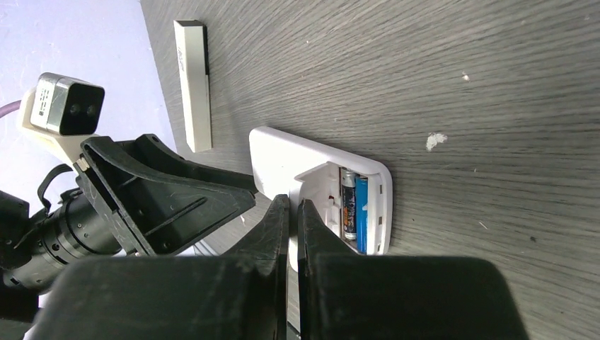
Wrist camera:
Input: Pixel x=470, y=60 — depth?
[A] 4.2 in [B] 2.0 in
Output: [A] 4.2 in
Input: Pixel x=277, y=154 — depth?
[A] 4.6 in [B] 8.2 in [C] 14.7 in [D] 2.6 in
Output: [B] 8.2 in
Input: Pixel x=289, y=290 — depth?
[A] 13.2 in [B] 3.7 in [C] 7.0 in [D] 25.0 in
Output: [B] 3.7 in
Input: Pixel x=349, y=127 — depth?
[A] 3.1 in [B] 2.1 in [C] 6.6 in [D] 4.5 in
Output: [C] 6.6 in
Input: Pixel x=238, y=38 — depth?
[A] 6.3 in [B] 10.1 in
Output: [B] 10.1 in
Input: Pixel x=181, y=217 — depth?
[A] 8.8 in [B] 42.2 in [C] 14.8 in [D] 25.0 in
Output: [A] 8.8 in
